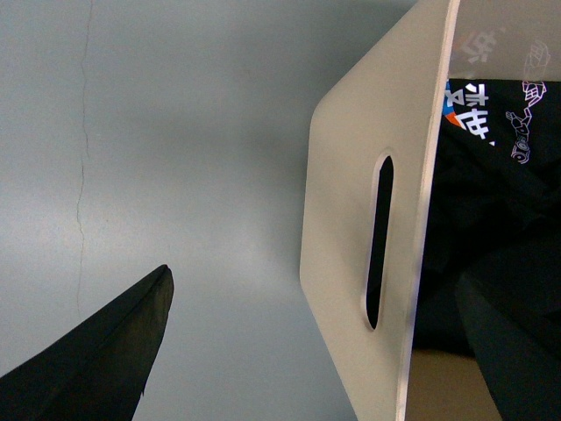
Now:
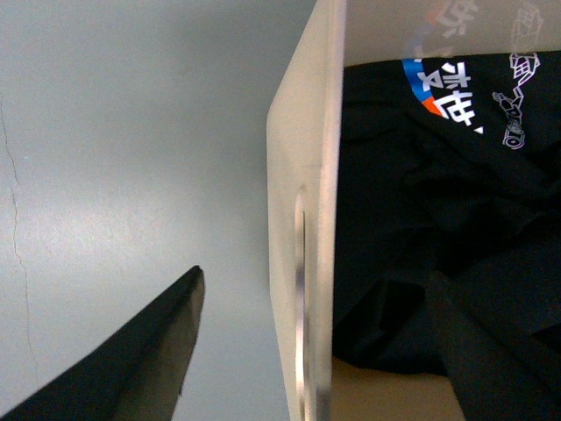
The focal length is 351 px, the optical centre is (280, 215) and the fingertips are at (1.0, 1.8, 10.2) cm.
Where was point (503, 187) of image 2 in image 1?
[511, 193]
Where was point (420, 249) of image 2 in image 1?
[437, 241]
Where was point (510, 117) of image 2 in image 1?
[519, 134]
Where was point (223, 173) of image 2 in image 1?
[265, 165]
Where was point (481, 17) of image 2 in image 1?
[502, 48]
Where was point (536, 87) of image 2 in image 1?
[542, 109]
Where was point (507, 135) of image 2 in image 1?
[515, 151]
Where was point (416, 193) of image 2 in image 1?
[437, 192]
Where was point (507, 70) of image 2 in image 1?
[520, 93]
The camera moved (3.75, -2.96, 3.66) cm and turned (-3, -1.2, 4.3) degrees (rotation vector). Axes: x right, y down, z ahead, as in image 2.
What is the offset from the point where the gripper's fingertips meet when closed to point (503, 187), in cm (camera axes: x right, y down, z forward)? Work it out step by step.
Match in image 1: (511, 193)
Lens distortion: small
With the camera's turn undone = (511, 193) rotated by (3, 1.2, -4.3) degrees = (520, 156)
Parallax in y = 156 − 187 = -31 px
Pixels from centre = 156 − 215 = -59 px
Depth = (focal length × move down − pixels from centre × move ahead) ÷ parallax = (351 × (-2.96) − (-59) × 3.66) ÷ (-31) = (-1038.96 − (-215.94)) ÷ (-31) = -823.02 ÷ (-31) = 26.5 cm
Right of the camera ≈ 17.0 cm
Down from the camera ≈ -2.2 cm
Offset = (right, down, depth) − fingertips = (17.0, -2.2, 26.5) − (1.0, 1.8, 10.2) = (16.0, -4.0, 16.3) cm
Is that point where the fingertips would close? no
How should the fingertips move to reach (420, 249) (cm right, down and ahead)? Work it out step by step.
Match in image 1: (437, 241)
Lens distortion: small
With the camera's turn undone = (437, 241) rotated by (3, 1.2, -4.3) degrees = (446, 211)
Parallax in y = 211 − 249 = -38 px
Pixels from centre = 211 − 215 = -4 px
Depth = (focal length × move down − pixels from centre × move ahead) ÷ parallax = (351 × (-2.96) − (-4) × 3.66) ÷ (-38) = (-1038.96 − (-14.64)) ÷ (-38) = -1024.32 ÷ (-38) = 27.0 cm
Right of the camera = (x − centre x) × depth ÷ focal length = (420 − 280) × 27.0 ÷ 351 = 10.8 cm
Down from the camera = (y − centre y) × depth ÷ focal length = (249 − 215) × 27.0 ÷ 351 = 2.6 cm
Offset = (right, down, depth) − fingertips = (10.8, 2.6, 27.0) − (1.0, 1.8, 10.2) = (9.8, 0.8, 16.8) cm
Is that point where the fingertips would close? no
